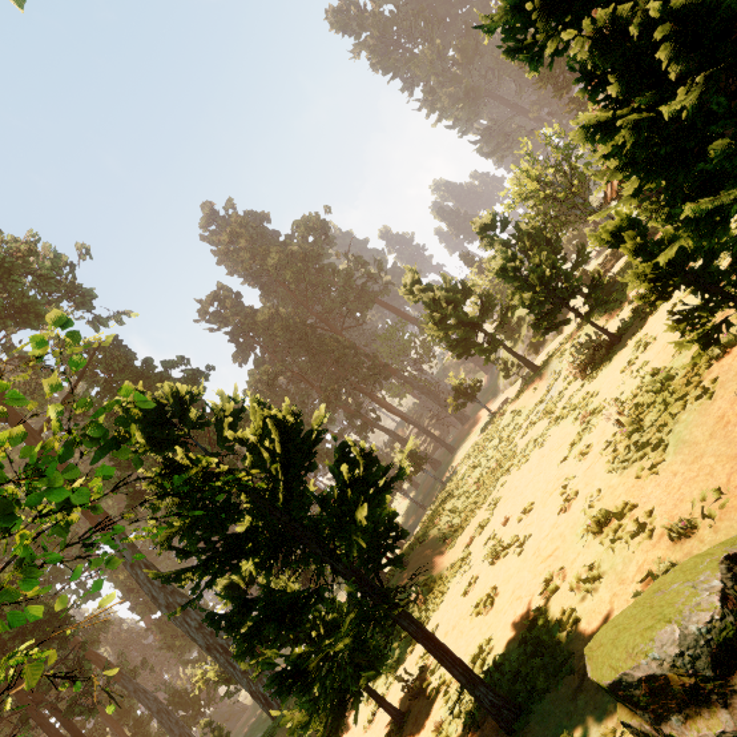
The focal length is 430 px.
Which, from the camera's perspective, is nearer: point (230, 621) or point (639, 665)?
point (639, 665)

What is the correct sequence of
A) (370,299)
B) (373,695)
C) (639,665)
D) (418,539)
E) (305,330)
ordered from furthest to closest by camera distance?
(370,299)
(305,330)
(418,539)
(373,695)
(639,665)

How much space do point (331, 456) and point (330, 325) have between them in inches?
762

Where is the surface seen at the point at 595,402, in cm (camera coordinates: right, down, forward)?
(798, 122, 1486)

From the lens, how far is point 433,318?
28.7m

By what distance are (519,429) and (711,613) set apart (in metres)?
21.2

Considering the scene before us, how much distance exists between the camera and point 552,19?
3.94 m

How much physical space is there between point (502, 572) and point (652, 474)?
533 centimetres

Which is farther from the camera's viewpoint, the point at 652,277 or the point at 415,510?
the point at 415,510

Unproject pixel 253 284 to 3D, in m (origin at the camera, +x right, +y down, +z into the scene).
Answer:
(-15.69, -11.40, 58.62)

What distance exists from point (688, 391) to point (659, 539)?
387cm

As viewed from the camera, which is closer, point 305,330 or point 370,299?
point 305,330

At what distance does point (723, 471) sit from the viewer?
6.35m

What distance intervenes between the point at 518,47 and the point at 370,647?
22.0 feet

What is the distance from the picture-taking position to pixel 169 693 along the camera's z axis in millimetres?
41727

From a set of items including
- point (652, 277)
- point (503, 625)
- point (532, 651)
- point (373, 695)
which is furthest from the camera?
point (373, 695)

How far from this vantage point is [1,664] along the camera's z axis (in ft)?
18.8

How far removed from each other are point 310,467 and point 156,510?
2.56 m

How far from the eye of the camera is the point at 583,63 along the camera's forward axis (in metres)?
3.84

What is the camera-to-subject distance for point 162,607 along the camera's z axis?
75.3ft

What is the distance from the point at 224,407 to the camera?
28.3ft

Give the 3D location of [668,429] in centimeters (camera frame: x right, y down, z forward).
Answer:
(616, 126, 864)

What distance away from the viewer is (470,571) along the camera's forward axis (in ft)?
47.1
